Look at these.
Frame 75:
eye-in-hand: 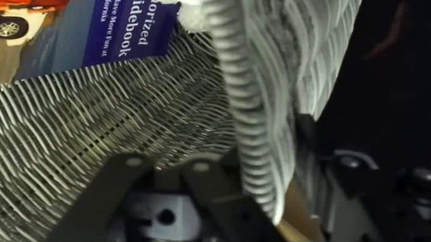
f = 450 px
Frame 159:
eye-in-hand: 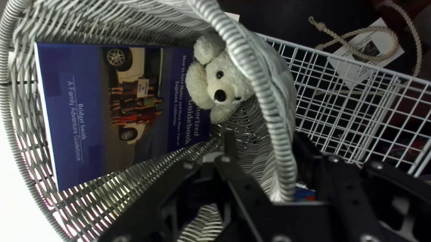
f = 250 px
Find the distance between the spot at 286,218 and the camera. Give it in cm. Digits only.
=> 8.1
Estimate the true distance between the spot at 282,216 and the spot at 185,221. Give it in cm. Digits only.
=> 5.3
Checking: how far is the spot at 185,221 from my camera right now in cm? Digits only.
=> 11.6
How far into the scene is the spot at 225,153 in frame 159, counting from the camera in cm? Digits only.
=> 13.7
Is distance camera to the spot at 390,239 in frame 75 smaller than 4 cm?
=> no
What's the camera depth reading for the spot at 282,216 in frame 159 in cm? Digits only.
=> 8.0
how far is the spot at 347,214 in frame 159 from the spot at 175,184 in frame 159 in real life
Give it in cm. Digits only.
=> 6.4
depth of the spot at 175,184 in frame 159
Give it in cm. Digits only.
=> 10.4
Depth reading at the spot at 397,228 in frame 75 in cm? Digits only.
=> 9.5
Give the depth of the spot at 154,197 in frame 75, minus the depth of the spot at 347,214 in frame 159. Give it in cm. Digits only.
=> 3.1
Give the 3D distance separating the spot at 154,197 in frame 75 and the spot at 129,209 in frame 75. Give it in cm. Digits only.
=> 0.7
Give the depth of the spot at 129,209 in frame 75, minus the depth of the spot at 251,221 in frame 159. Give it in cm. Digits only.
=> 3.3
